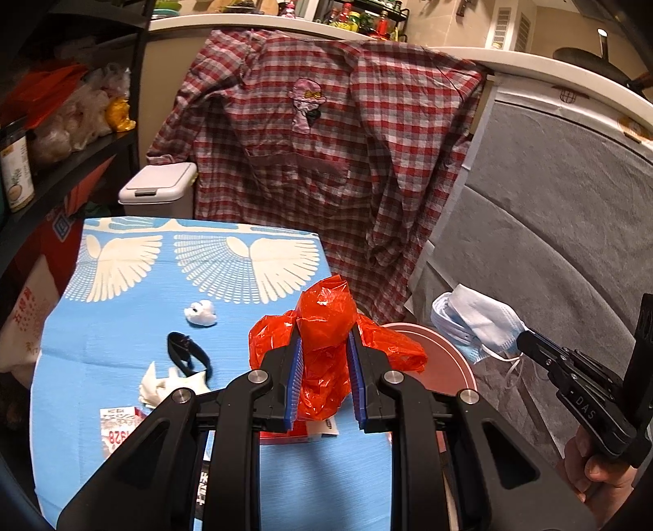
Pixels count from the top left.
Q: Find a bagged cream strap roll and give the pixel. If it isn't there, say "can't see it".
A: can't see it
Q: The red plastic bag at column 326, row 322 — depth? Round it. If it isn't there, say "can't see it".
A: About 4 in
